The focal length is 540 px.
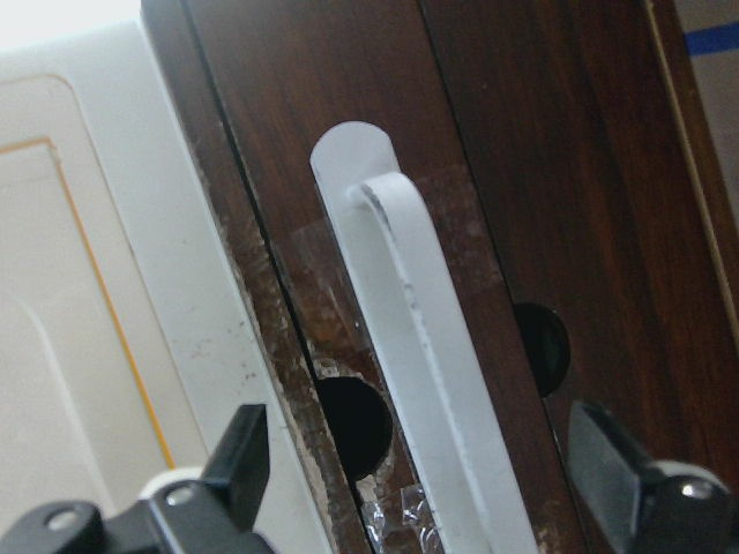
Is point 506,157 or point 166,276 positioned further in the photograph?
point 506,157

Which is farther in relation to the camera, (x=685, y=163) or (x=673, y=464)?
(x=685, y=163)

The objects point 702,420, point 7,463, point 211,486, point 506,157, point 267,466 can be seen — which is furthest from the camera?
point 702,420

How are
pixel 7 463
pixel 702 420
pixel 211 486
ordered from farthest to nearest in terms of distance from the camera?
pixel 702 420 → pixel 7 463 → pixel 211 486

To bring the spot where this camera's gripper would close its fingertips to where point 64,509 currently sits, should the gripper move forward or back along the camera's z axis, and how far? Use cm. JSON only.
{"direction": "back", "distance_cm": 6.6}

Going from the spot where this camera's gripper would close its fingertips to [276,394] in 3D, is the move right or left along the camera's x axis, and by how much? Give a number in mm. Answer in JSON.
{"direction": "left", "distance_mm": 48}

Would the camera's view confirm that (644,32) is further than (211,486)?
Yes

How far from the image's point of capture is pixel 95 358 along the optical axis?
0.584 feet

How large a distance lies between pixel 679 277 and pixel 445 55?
0.439ft

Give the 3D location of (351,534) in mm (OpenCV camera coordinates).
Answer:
(-10, 92, 191)

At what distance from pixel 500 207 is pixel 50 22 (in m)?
0.168

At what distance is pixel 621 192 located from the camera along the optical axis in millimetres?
222

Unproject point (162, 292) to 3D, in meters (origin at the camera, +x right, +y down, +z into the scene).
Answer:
(-0.073, 0.006, 0.182)

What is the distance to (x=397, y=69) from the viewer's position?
0.199 metres

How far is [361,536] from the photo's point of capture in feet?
0.631

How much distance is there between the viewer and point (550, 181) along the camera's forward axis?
21.5 centimetres

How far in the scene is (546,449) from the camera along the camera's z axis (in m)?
0.215

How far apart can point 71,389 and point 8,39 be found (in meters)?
0.114

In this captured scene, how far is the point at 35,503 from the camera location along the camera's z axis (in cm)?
17.3

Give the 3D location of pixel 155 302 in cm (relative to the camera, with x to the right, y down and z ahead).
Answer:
(-7.5, 0.9, 18.2)

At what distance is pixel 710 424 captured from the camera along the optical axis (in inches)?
9.14

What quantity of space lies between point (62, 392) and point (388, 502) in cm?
11.6

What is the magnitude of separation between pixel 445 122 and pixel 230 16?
0.276ft

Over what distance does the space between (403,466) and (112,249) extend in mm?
126

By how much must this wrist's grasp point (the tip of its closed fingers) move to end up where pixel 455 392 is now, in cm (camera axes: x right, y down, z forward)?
(1.2, -0.3, 0.6)

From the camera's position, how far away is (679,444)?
0.229 m

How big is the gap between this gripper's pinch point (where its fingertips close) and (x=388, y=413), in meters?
0.039
